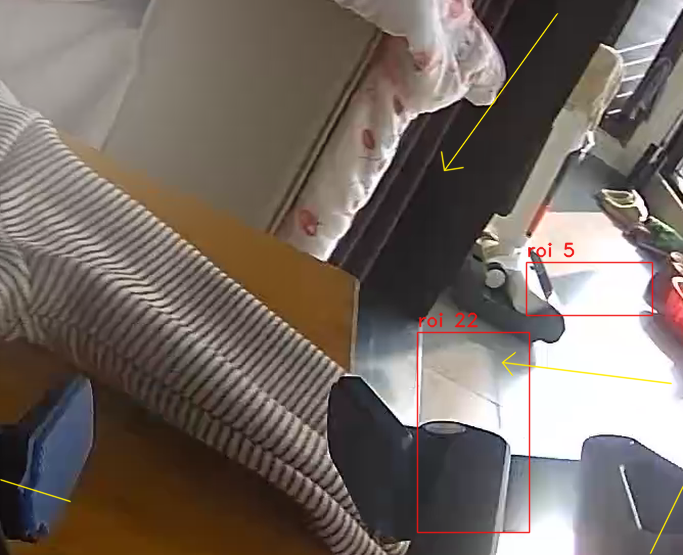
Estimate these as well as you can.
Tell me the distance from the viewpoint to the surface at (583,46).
about 127.9 cm
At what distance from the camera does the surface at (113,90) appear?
about 83.1 cm
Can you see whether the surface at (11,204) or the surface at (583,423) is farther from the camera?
the surface at (583,423)
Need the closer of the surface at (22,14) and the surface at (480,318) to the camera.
the surface at (22,14)
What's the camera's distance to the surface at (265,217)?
about 91.8 cm
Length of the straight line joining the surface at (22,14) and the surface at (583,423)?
about 146.5 cm
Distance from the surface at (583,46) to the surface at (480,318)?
about 75.0 cm
